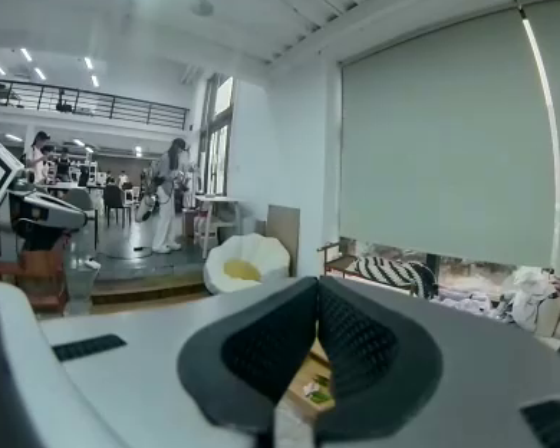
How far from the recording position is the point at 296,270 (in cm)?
241.4

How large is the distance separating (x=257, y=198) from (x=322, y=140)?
4.518 feet

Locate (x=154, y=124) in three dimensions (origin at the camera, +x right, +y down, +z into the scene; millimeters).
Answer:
(-3879, -2754, 5777)

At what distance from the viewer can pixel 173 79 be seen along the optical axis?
18.378 feet

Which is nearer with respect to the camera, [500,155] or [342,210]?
[500,155]

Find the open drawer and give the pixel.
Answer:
(312, 388)

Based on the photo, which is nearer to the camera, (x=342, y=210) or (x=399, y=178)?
(x=399, y=178)

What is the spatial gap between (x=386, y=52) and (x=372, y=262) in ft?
5.873

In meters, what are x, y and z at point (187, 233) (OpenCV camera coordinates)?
(-1.509, 0.185, 3.579)

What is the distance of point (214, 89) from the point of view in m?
5.361

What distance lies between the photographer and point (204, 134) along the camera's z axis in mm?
5893

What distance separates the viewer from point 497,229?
3.211 feet

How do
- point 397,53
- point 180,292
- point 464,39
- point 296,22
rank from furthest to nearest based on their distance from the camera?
point 180,292 > point 296,22 > point 397,53 > point 464,39

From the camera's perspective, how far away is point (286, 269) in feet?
7.513

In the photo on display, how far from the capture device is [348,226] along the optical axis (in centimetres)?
201.8

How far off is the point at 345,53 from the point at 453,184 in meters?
1.631

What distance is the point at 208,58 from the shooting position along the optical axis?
6.808 ft

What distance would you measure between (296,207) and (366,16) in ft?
6.411
